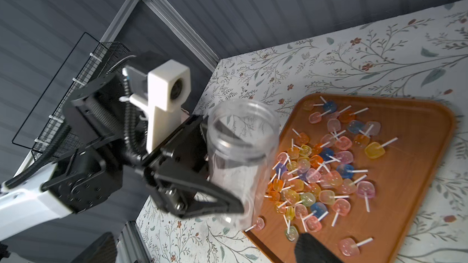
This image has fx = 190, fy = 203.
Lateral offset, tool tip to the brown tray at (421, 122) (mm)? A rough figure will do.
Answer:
It's 292 mm right.
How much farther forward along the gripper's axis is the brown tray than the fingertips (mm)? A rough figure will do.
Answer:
179 mm or so.
